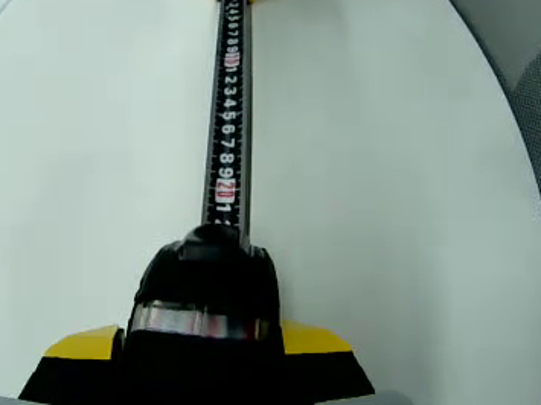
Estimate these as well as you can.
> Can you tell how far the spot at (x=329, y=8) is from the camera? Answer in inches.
10.6in from the camera.
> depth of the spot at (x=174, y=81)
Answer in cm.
Depth: 21.4cm.
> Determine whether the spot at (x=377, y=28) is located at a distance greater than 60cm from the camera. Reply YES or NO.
NO
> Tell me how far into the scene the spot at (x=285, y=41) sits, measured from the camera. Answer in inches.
Looks like 9.5in.
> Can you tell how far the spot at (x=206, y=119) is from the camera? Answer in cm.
It's roughly 20.3cm from the lens.
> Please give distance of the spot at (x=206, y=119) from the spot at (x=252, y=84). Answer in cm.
About 4.4cm.
